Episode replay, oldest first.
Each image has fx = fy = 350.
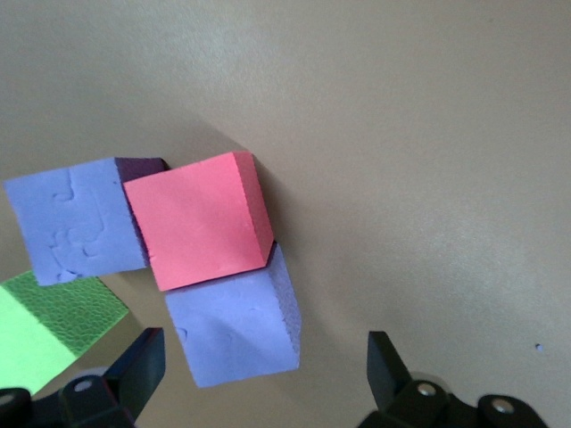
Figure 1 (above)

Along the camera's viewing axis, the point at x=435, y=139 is 21.9 cm out.
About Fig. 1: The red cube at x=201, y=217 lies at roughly 17.5 cm from the camera.
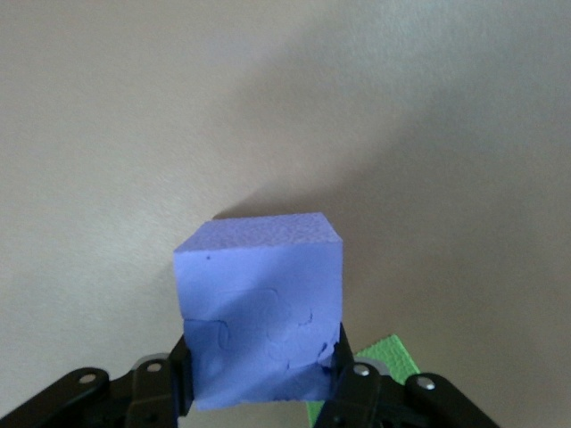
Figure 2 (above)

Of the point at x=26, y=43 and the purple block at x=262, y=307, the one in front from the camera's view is the purple block at x=262, y=307.
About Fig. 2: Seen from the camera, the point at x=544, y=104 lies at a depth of 17.5 cm.
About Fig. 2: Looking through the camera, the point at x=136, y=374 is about 11.1 cm away.
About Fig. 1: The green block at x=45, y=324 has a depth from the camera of 19.2 cm.
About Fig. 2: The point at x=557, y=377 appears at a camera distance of 20.3 cm.
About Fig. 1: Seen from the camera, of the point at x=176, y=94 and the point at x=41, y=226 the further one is the point at x=176, y=94.
